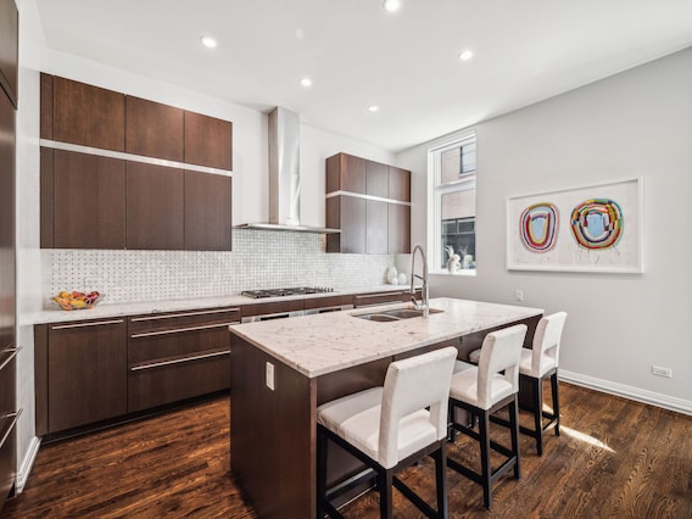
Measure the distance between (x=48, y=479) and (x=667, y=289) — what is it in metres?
4.68

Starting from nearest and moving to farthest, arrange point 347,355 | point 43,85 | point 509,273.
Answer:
point 347,355, point 43,85, point 509,273

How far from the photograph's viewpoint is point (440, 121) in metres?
4.13

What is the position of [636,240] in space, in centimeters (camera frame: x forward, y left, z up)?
(292, -262, 17)

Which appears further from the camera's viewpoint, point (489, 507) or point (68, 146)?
point (68, 146)

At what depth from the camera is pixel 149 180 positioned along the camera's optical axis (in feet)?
9.46

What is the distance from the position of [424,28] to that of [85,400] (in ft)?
12.0

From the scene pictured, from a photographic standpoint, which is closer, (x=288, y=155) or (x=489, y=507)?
(x=489, y=507)

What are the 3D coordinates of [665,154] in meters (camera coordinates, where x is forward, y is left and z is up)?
(2.78, -2.74, 0.90)

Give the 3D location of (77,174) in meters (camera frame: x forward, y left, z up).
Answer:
(2.58, 2.06, 0.65)

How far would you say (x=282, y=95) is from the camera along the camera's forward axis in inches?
139

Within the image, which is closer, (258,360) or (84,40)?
(258,360)

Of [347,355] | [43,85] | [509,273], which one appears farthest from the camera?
[509,273]

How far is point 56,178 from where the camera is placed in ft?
8.22

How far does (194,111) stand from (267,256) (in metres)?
1.70

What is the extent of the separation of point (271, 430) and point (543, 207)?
3.44 m

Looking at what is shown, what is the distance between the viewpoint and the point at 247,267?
12.6 feet

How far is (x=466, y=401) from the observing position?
179cm

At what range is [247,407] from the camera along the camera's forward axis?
177cm

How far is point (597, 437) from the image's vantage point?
2334 mm

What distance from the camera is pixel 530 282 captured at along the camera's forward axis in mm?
3655

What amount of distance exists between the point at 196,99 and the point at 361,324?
303cm

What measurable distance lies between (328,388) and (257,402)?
14.5 inches
